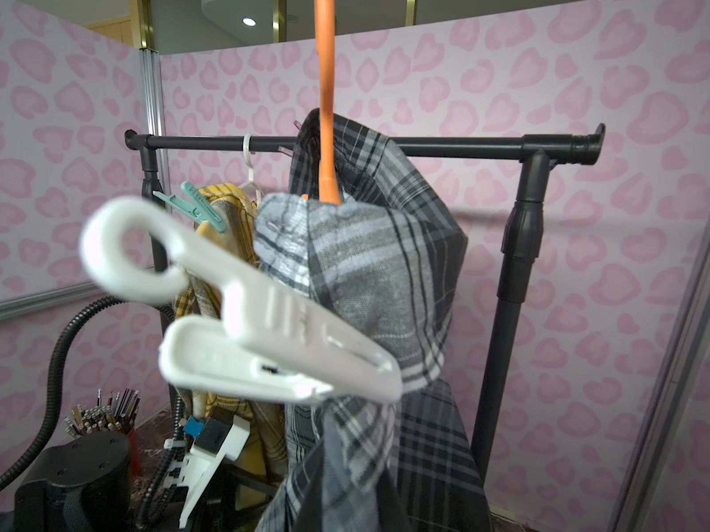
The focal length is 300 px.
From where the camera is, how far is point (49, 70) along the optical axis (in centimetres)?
61.1

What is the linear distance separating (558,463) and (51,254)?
1185 millimetres

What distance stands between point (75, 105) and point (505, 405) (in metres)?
1.143

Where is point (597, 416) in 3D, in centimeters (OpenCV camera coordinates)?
(47.2, 27.3, 59.1)

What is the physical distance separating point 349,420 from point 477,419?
0.336 meters

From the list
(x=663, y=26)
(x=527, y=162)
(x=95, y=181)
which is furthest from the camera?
(x=95, y=181)

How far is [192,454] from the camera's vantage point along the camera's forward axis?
292 mm

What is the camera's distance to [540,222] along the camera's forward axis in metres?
0.281

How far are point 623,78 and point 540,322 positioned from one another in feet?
1.328

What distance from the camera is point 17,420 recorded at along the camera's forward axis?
63.1 cm

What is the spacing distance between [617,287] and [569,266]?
0.081 m

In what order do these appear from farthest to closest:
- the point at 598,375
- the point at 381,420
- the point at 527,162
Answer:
the point at 598,375
the point at 527,162
the point at 381,420

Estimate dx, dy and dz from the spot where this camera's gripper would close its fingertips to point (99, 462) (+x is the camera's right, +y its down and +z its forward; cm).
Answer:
(-21.5, 10.4, 15.1)

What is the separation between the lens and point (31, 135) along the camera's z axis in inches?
23.59

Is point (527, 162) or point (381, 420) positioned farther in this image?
point (527, 162)

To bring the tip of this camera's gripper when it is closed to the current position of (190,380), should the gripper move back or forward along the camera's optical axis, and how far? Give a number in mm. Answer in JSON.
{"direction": "back", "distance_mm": 33}

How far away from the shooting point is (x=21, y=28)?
22.33 inches

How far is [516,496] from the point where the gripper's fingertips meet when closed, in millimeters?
817

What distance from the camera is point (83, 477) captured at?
0.232m

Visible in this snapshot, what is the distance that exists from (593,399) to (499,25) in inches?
26.54

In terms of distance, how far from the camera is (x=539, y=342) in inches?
23.83

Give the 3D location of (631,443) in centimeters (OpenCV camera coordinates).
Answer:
(52.7, 31.6, 57.8)

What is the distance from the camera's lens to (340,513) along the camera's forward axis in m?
0.065

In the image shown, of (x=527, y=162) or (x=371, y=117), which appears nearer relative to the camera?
(x=527, y=162)

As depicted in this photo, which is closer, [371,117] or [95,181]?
[371,117]

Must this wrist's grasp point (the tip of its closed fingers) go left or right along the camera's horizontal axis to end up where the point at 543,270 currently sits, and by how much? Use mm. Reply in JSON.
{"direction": "right", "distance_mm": 362}

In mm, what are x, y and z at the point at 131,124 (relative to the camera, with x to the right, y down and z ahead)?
(-589, -348, 769)
